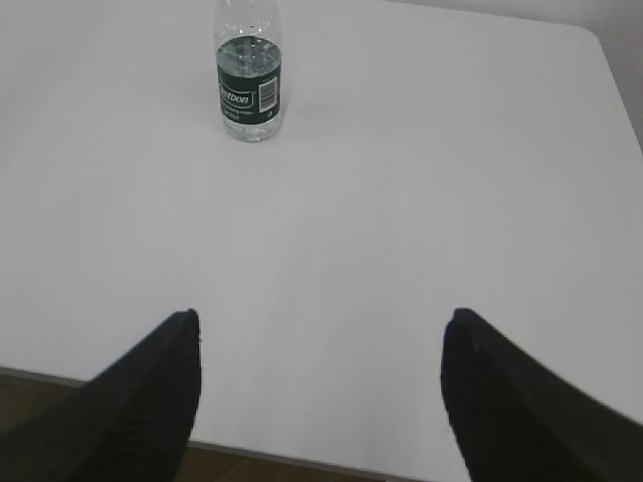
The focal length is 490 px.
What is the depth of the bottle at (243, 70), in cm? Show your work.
Actual size ≈ 5.5 cm
Edges: (218, 70), (280, 70)
Size in pixels = 280 - 218 = 62 px
Distance from the camera = focal length * actual size / size in pixels = 490 * 5.5 / 62 = 43.5 cm
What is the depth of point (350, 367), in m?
0.355
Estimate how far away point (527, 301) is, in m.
0.400
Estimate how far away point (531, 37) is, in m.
0.649
